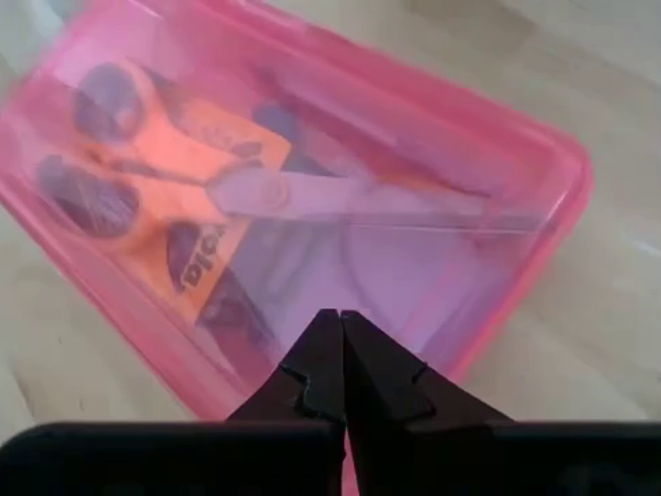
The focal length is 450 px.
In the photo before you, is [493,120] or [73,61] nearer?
[493,120]

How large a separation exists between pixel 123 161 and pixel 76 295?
72mm

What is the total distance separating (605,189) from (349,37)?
128 mm

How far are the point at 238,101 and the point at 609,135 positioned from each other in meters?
0.16

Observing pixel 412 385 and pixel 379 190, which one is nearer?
pixel 412 385

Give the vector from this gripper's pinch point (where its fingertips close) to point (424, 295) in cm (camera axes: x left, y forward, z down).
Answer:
(-3.0, 5.4, -0.2)

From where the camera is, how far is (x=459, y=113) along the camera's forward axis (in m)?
0.18

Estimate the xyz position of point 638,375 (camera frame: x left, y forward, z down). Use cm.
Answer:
(-9.4, 14.2, 3.9)

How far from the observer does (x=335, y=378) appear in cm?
7.1

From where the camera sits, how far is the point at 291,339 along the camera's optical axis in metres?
0.17

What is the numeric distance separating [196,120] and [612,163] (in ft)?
0.59

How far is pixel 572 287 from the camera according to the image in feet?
0.50

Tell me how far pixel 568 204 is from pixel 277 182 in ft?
0.37

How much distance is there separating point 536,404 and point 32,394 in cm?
21.8

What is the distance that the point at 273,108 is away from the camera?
209mm

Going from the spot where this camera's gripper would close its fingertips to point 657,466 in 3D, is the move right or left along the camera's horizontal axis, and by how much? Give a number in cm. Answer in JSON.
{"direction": "right", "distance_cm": 2.3}

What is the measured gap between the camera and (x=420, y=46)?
20.0 cm

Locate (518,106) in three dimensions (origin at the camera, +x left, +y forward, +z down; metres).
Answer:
(-0.073, 0.178, -0.055)

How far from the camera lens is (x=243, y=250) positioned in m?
0.19

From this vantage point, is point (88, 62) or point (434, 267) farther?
point (88, 62)

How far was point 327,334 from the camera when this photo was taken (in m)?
0.09

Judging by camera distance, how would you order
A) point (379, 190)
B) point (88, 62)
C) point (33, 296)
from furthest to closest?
1. point (88, 62)
2. point (33, 296)
3. point (379, 190)

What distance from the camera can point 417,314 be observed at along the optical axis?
162mm

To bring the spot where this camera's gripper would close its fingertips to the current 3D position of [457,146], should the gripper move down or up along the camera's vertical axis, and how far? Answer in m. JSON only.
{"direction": "up", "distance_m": 0.059}

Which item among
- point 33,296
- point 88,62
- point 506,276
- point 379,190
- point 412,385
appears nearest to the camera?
point 412,385

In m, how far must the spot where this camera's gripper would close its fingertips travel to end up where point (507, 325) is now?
0.07

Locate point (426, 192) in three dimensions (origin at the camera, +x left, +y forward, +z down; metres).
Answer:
(-0.036, 0.175, -0.021)
